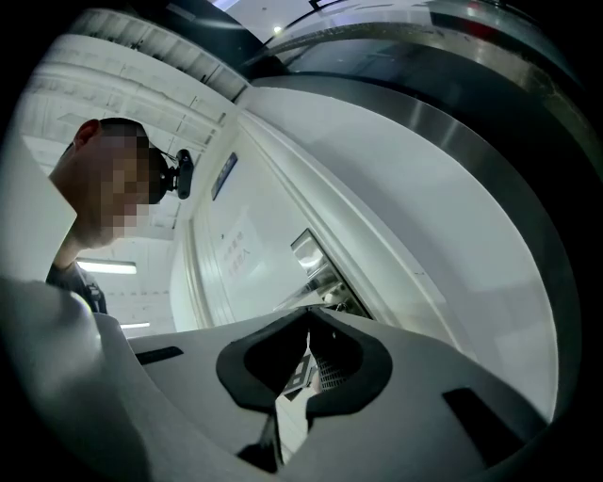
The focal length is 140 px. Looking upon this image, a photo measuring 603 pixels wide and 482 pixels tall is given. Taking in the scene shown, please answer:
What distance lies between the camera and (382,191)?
232 millimetres

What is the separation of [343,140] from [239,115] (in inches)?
29.05

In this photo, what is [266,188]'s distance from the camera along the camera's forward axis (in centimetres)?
45.1

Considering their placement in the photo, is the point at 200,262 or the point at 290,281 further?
the point at 200,262

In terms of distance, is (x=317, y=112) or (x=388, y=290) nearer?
(x=388, y=290)

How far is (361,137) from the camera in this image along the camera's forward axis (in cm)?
25.8

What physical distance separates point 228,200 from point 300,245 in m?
0.462

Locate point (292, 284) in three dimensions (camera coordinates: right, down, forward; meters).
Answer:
(-0.030, 0.117, 0.353)

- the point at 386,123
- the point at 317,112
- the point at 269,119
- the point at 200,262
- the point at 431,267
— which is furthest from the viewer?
the point at 200,262

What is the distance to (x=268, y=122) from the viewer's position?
0.467 metres

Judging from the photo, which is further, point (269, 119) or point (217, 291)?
point (217, 291)

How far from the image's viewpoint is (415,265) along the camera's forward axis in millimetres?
170

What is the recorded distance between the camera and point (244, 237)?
490mm

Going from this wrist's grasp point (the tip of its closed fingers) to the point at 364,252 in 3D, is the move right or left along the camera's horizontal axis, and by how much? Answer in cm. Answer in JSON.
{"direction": "right", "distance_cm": 10.8}

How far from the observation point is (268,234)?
0.419 m

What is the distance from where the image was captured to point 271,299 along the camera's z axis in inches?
15.32

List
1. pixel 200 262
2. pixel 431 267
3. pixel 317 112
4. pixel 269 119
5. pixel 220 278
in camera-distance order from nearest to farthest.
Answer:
pixel 431 267 → pixel 317 112 → pixel 269 119 → pixel 220 278 → pixel 200 262

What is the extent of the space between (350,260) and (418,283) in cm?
11.9

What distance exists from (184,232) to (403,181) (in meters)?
1.240

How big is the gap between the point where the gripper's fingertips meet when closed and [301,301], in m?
0.251

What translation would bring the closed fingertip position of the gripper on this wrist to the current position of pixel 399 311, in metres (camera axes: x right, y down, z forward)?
(0.159, 0.063, 0.082)

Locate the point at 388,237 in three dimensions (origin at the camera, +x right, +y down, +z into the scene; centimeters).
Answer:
(12.8, -0.2, 19.7)

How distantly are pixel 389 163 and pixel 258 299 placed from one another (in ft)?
1.627

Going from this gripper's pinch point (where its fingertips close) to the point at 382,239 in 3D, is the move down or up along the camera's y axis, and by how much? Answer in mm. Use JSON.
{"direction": "up", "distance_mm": 52}

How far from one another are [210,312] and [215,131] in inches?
53.27

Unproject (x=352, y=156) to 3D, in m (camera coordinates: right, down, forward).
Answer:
(0.104, -0.176, 0.269)

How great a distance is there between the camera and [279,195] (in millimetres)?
411
